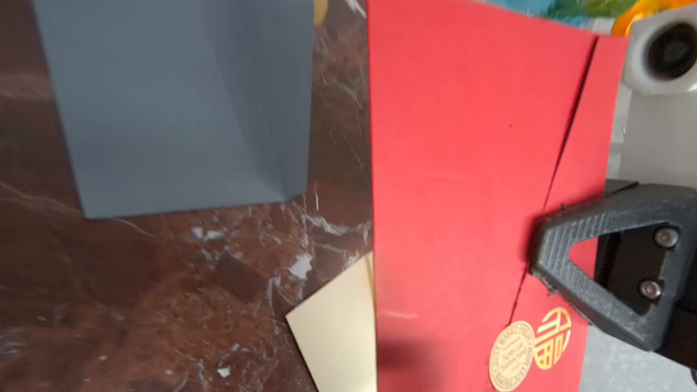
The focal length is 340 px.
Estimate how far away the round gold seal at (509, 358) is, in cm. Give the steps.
Real size ~ 2.6 cm
Endpoints: (498, 390), (524, 321)
Apparent size = sqrt((524 - 498)**2 + (390 - 321)**2) = 74 px
Depth = focal length * real size / apparent size = 340 * 2.6 / 74 = 11.9 cm
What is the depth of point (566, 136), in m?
0.119
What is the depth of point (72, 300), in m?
0.143
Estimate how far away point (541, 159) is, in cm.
11.5
